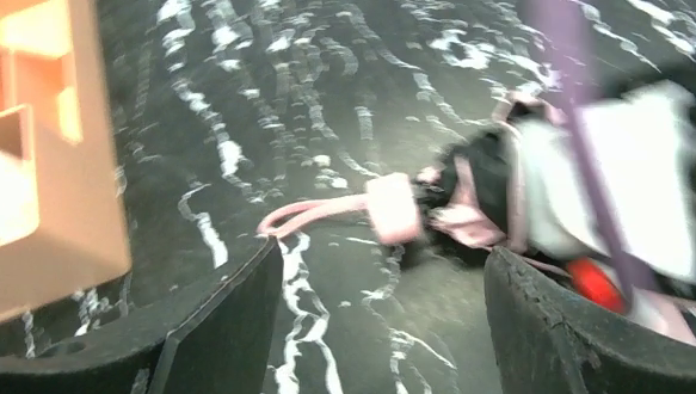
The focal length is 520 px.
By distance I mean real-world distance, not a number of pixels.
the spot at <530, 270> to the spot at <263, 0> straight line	377 mm.
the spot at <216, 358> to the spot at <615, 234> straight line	116 mm.
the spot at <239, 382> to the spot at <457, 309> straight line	215 mm.
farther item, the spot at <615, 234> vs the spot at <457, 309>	The spot at <457, 309>.
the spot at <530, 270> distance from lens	115 mm.
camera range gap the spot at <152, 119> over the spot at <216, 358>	302 mm.
